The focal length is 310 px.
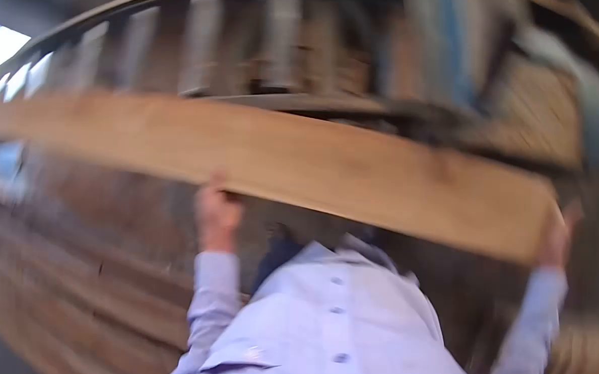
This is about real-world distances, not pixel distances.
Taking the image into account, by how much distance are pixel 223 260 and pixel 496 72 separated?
55.8cm

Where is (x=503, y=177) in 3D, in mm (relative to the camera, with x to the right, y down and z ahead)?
(384, -25, 494)

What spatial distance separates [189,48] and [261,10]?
0.198m

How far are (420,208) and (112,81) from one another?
2.640 ft

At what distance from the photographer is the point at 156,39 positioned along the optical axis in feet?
2.236

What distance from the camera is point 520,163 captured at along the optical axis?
0.562m

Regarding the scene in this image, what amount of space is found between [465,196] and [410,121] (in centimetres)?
21.0

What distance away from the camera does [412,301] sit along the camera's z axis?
1.256 ft

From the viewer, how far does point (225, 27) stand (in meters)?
0.676

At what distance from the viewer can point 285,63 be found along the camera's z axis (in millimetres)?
652

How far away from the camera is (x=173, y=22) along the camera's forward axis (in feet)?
2.231

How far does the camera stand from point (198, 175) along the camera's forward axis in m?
0.583

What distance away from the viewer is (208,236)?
1.773ft

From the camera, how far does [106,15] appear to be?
0.704m

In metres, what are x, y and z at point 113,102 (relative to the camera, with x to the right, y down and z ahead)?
(-0.482, -0.230, 0.682)

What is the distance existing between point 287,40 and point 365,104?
0.240 metres

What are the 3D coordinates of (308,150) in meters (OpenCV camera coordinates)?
(0.016, -0.066, 0.561)
